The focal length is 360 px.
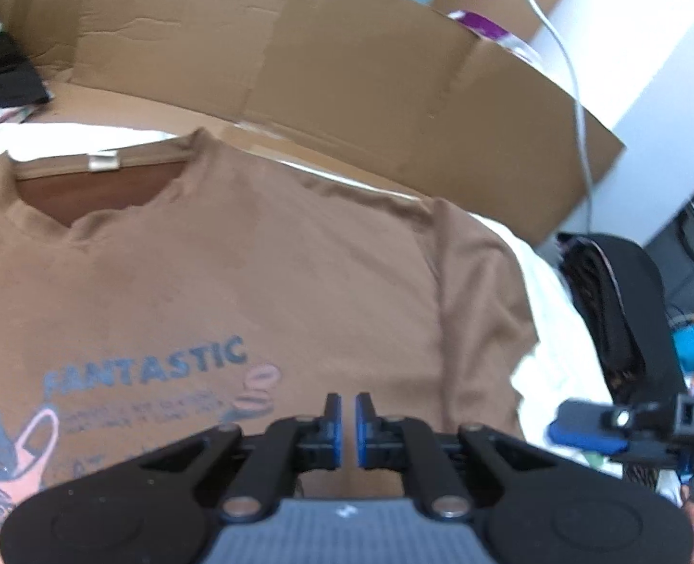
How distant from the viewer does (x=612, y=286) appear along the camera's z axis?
0.312 metres

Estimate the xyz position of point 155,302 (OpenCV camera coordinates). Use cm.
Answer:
(-10.0, 0.9, 16.8)

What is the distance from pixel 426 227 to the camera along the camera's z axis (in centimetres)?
32.5

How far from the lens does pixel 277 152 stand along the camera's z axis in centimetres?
37.6

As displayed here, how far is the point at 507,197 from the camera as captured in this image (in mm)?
422

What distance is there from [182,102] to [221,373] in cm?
37.5

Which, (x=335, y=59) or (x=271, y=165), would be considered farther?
(x=335, y=59)

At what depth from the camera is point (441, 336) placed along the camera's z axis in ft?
0.772

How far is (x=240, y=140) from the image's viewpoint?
369 millimetres

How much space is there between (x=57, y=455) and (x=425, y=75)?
1.419 ft

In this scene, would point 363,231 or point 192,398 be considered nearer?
point 192,398

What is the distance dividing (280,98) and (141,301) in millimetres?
305

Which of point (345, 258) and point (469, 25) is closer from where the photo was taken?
point (345, 258)

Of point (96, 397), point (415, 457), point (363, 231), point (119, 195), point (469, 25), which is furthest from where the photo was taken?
point (469, 25)

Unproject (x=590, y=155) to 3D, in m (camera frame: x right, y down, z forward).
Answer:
(0.299, -0.165, 0.346)

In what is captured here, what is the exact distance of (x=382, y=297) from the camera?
0.776 feet

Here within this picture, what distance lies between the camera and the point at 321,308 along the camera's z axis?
208 mm

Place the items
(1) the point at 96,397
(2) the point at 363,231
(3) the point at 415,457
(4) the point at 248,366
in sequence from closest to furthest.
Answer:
(3) the point at 415,457 → (1) the point at 96,397 → (4) the point at 248,366 → (2) the point at 363,231

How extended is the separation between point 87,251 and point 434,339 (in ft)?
0.741

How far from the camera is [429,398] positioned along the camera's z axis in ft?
0.632

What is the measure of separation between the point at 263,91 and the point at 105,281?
302 millimetres

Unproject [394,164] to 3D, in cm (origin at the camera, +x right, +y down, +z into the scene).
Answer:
(5.7, -14.3, 41.5)

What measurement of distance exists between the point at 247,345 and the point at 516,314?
22.8cm
